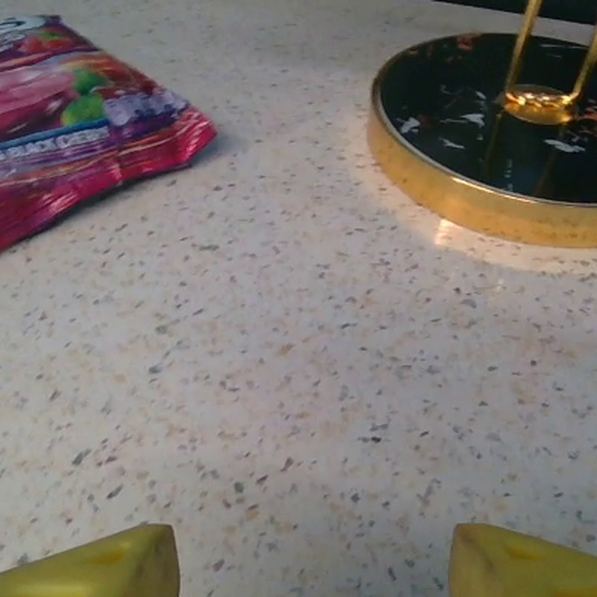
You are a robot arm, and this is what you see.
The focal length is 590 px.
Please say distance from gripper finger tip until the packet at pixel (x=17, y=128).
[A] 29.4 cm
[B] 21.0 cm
[B]

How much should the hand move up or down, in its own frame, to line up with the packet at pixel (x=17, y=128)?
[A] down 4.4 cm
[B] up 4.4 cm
[B]

